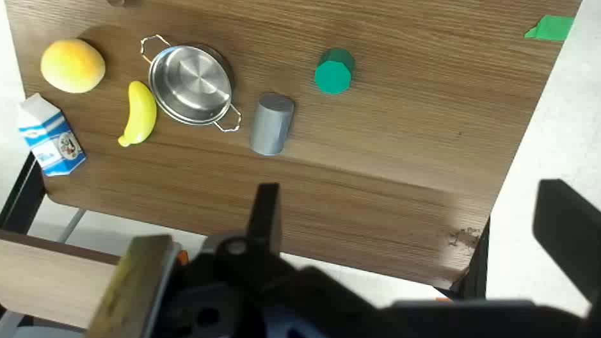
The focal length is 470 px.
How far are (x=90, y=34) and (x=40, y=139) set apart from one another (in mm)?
159

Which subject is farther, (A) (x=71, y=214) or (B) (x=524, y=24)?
(A) (x=71, y=214)

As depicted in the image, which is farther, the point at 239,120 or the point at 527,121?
the point at 239,120

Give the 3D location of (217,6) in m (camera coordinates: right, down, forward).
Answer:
(-0.090, -0.179, 0.515)

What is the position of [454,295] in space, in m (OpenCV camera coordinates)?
(0.223, 0.183, 0.675)

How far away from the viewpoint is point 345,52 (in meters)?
0.507

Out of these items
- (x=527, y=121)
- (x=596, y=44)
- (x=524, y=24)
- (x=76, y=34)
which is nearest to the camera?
(x=524, y=24)

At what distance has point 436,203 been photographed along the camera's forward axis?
0.599 m

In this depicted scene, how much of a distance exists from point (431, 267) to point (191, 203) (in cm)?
35.4

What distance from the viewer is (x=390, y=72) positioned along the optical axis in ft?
1.687

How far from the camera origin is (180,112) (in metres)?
0.584

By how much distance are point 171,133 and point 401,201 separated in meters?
0.313

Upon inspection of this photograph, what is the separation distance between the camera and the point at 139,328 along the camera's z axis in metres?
0.090

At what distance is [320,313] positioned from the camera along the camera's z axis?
0.086 m

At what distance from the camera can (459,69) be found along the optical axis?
496 mm

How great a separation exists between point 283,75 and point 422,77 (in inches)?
6.27

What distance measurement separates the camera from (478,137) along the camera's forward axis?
53.5 centimetres

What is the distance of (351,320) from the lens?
0.276 ft

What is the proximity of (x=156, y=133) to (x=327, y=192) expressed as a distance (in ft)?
0.781

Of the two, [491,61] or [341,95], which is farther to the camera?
[341,95]

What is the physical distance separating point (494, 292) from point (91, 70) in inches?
60.03

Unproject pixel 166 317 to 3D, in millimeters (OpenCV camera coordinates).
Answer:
(-28, 32, 103)

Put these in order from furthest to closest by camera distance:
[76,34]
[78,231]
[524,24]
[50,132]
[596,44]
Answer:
1. [78,231]
2. [596,44]
3. [50,132]
4. [76,34]
5. [524,24]
